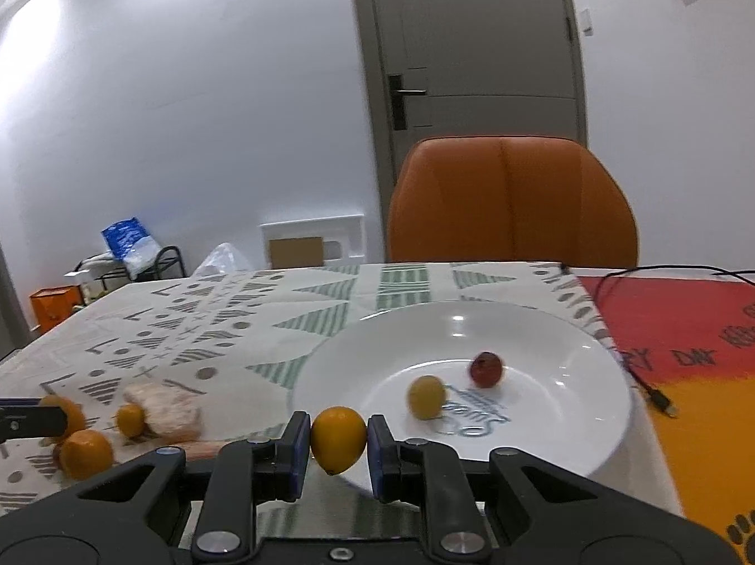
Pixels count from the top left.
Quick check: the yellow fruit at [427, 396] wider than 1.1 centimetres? Yes
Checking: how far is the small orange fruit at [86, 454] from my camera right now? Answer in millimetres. About 221 millimetres
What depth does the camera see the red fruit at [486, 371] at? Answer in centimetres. About 26.4 centimetres
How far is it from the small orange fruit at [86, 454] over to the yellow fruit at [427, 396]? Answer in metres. About 0.221 metres
